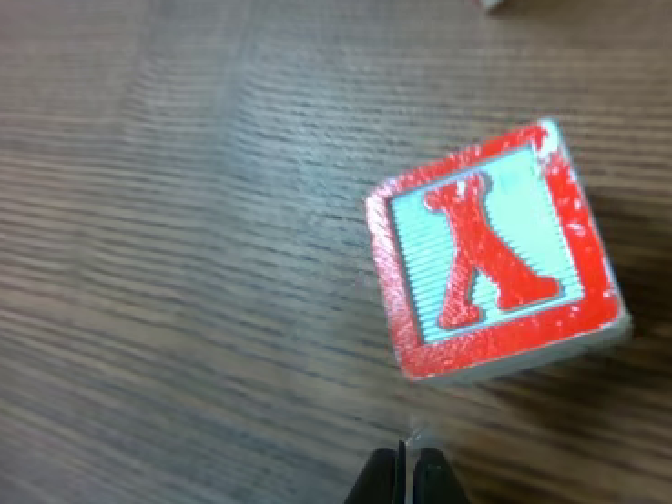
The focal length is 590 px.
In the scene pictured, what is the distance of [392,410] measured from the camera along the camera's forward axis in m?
0.11

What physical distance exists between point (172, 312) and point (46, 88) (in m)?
0.09

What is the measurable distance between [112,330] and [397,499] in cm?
9.9

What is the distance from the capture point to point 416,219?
0.277ft

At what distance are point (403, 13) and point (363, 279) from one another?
0.06m

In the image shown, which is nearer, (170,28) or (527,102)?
(527,102)

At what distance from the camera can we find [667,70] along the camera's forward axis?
0.10 meters

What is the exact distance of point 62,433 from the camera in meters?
0.15

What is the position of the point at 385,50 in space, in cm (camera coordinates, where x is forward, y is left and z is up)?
(12.9, -1.1, 4.4)

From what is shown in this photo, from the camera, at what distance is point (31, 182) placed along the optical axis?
179 mm

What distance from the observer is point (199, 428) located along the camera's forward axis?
5.23 inches

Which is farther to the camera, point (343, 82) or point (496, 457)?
point (343, 82)

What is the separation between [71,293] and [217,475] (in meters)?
0.07

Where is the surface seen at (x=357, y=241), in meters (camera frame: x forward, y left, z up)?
(0.123, -0.005, 0.002)

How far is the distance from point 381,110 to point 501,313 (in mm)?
65

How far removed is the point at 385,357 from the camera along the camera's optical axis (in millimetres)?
115

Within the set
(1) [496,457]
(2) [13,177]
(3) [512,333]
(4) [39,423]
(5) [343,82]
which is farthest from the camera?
(2) [13,177]

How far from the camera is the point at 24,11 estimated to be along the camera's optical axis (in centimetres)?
19.9

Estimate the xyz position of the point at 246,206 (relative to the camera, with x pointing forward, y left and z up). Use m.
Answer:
(0.139, 0.020, 0.010)

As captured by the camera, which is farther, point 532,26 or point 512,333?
point 532,26

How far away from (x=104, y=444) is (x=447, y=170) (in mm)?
110

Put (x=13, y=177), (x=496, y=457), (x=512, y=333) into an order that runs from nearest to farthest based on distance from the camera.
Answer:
(x=512, y=333) → (x=496, y=457) → (x=13, y=177)

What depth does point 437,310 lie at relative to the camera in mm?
80
